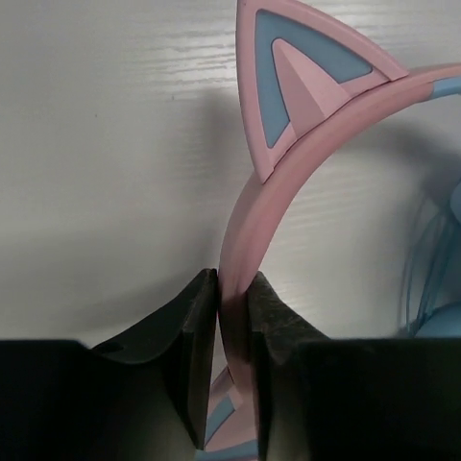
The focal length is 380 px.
hand lateral shift for the pink headband near (331, 103) = Right: 30 mm.
finger-to-headphones near (316, 82) gap = 79 mm.
fingertip plane to the pink headband near (331, 103) = 13 mm.
